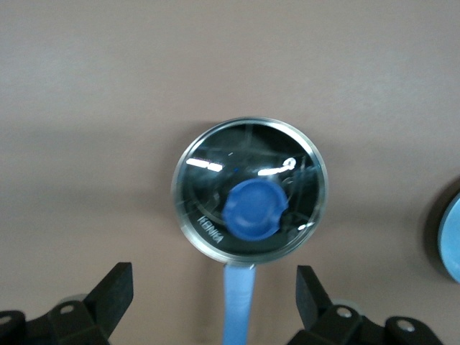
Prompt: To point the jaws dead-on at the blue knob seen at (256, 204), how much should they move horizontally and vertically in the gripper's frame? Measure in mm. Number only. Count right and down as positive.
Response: (33, -26)

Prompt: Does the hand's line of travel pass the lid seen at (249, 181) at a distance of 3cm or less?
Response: no

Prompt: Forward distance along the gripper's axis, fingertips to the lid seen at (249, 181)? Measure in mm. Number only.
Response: 99

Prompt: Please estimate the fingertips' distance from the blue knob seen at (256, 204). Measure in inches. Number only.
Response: 4.3

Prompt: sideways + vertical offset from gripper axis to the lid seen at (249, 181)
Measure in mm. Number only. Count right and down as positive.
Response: (26, -48)

